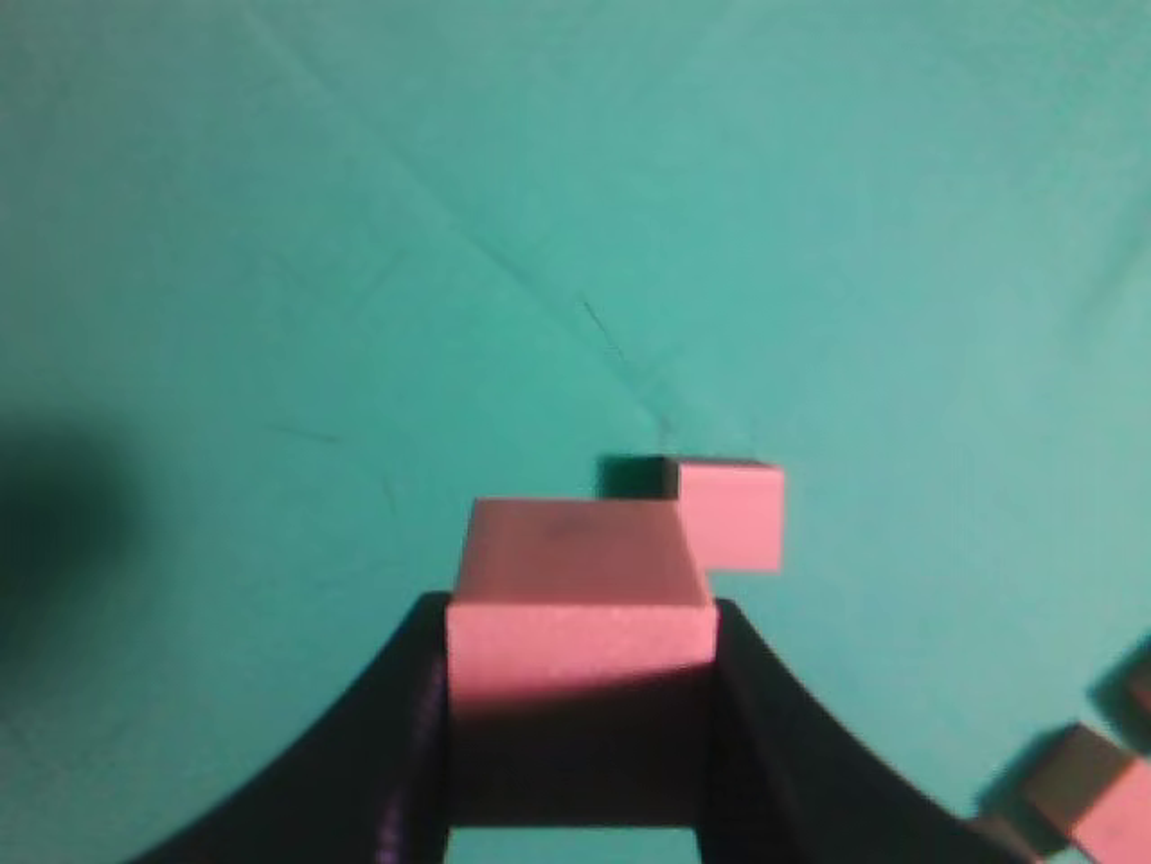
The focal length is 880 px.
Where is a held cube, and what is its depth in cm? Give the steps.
Position in the image: (732, 513)
Edges: (730, 463), (730, 569)
Size in pixels = 569 - 463 = 106 px
Physical size ~ 3.0 cm
Depth = focal length * physical size / size in pixels = 880 * 3.0 / 106 = 24.9 cm
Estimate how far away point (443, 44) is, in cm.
27.2
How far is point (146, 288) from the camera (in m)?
0.26
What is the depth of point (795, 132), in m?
0.28
